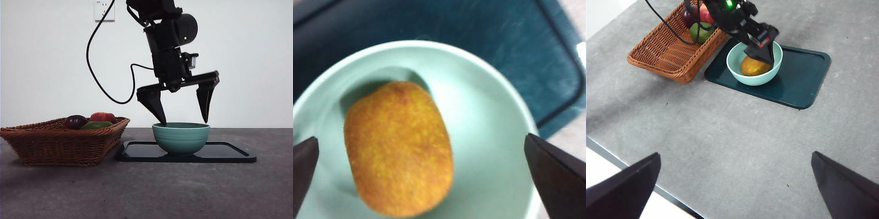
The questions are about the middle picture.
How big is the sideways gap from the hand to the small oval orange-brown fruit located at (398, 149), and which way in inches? Something like 0.5 inches left.
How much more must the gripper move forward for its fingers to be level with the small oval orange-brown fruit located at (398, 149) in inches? Still 0.3 inches.
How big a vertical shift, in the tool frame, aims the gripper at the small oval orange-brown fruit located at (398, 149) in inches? Around 0.4 inches down, I think.
